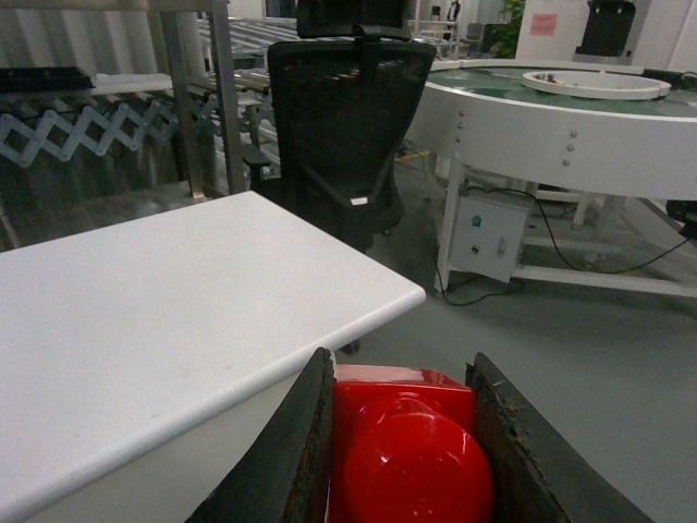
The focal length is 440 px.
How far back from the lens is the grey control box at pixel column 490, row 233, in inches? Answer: ~66.8 in
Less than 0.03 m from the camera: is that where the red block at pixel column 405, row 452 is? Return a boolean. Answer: False
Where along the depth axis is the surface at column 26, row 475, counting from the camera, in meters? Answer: ~0.360 m
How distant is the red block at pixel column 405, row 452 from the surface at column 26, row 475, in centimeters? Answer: ~42.3 cm
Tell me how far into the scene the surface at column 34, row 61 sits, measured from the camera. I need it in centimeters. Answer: ~184.3 cm
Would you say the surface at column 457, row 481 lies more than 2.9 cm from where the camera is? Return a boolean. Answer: True
